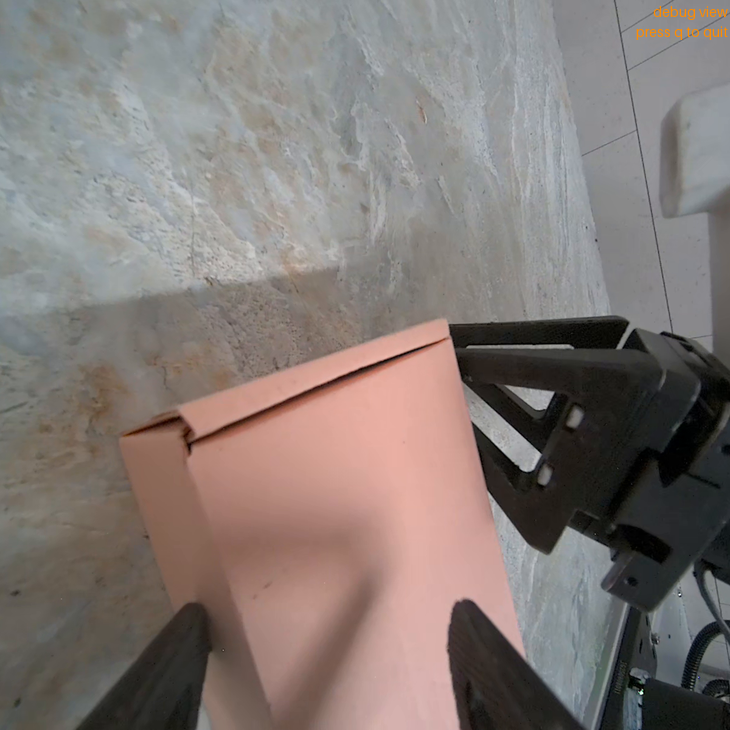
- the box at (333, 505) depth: 99mm.
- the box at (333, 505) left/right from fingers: 2mm right.
